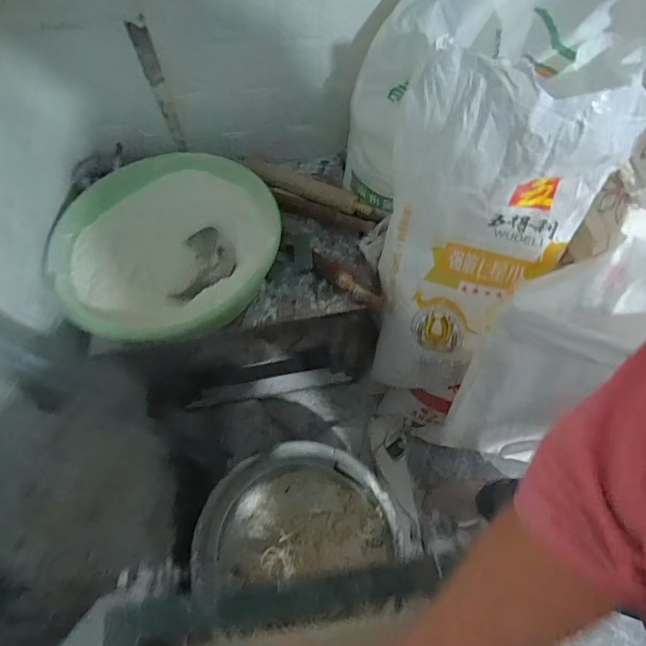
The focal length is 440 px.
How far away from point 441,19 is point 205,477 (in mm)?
1029

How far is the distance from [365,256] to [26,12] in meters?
0.70

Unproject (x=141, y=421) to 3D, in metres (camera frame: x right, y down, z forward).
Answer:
(-0.364, 0.197, 0.880)

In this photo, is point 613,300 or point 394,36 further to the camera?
point 613,300

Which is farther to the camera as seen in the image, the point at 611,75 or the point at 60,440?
the point at 60,440

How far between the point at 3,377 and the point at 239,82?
27.49 inches

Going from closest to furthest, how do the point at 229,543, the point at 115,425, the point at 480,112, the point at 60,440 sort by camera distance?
the point at 480,112 → the point at 60,440 → the point at 115,425 → the point at 229,543

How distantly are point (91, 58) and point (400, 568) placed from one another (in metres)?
0.95

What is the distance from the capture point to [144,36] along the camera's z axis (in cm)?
79.4

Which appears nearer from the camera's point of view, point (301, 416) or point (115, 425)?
point (115, 425)

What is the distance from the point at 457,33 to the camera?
699 millimetres

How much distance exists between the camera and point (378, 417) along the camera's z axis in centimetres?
118.3

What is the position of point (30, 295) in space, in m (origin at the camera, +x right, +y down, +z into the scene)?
(-0.489, -0.047, 0.733)

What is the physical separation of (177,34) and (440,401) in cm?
94.8

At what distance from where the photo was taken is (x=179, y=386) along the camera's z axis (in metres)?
1.16

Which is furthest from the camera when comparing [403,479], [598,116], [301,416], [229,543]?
[301,416]

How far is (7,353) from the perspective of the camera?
60.0 cm

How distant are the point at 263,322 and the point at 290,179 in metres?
0.34

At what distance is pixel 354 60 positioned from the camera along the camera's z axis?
2.887ft

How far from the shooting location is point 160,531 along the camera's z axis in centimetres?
90.7

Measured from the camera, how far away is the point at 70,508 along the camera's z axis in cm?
68.8

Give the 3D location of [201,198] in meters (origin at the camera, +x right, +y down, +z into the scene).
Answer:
(-0.244, -0.249, 0.878)

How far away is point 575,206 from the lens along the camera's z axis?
26.49 inches
